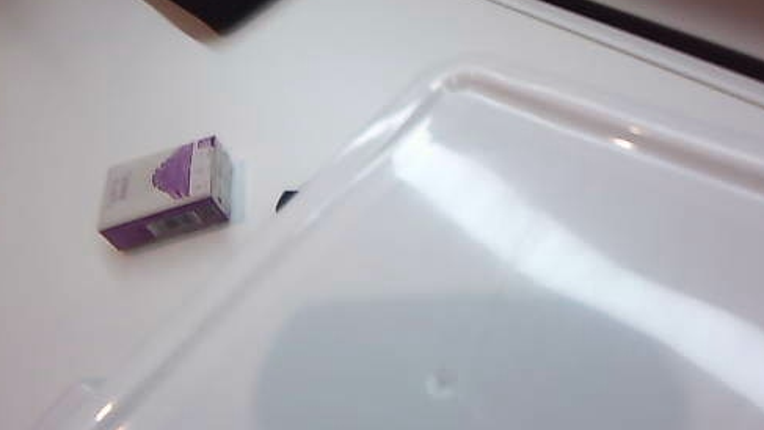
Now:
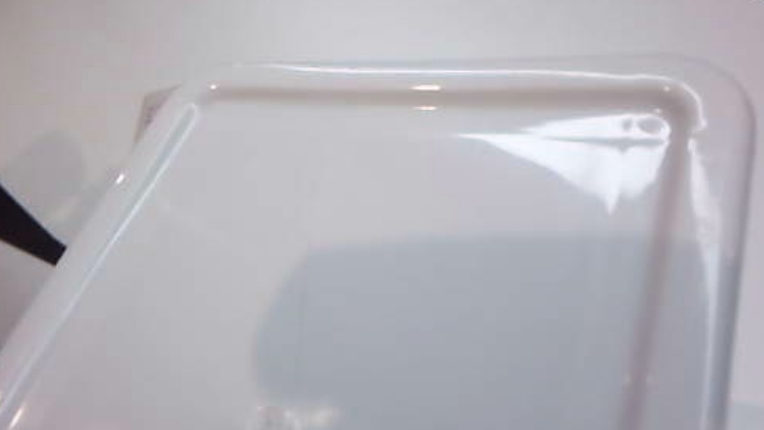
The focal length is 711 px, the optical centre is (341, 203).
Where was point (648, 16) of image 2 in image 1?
[569, 89]
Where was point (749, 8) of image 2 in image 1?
[655, 82]
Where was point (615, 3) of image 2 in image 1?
[540, 78]
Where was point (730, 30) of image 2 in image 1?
[640, 102]
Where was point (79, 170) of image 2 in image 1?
[41, 241]
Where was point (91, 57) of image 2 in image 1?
[50, 129]
